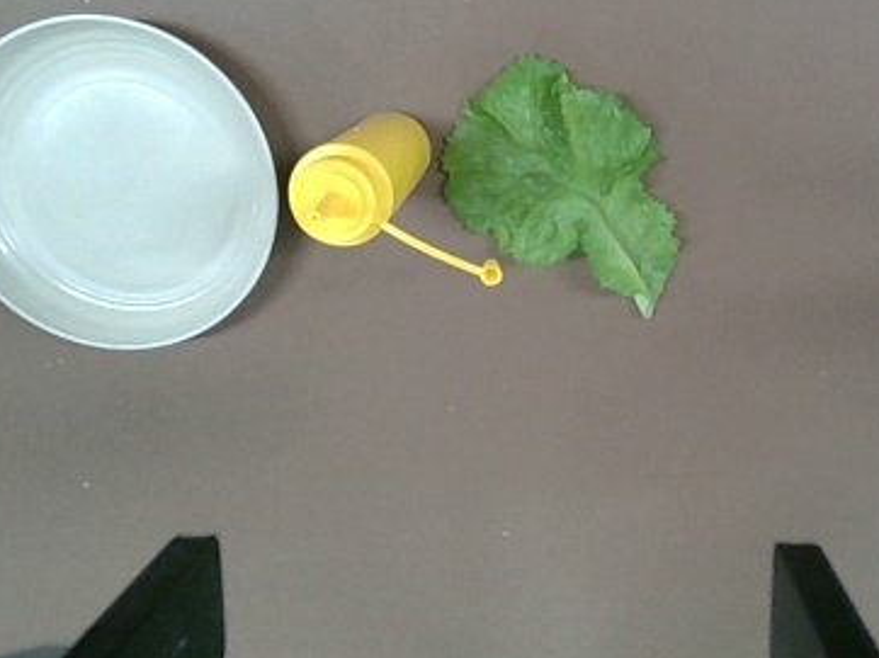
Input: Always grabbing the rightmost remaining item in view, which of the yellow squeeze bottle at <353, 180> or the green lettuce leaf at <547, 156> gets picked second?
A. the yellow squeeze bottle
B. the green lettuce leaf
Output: A.
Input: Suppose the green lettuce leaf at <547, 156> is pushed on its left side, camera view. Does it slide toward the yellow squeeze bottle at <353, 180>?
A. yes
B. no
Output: B.
